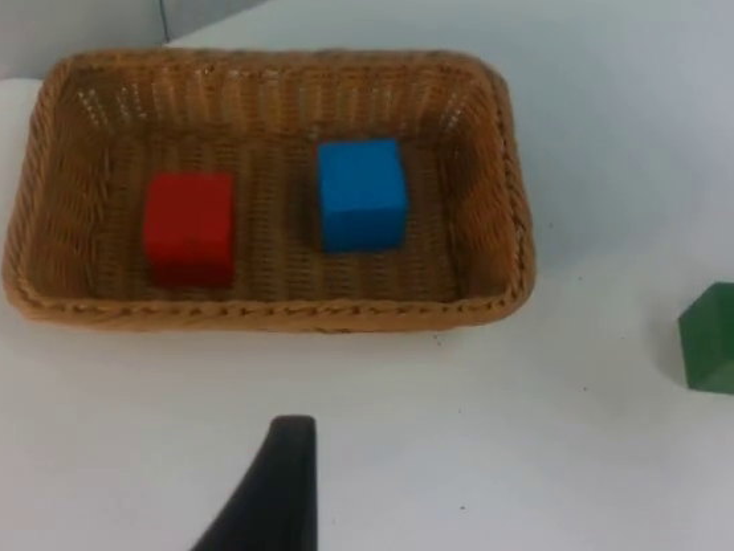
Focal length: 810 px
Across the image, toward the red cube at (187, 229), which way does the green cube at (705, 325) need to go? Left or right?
left
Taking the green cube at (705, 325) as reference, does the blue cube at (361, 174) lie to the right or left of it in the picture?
left
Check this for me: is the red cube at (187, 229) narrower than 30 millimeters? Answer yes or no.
No
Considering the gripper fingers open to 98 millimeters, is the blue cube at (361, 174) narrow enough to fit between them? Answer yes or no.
Yes
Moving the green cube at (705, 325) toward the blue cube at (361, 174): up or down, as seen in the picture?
up
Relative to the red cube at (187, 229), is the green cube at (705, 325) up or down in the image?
down
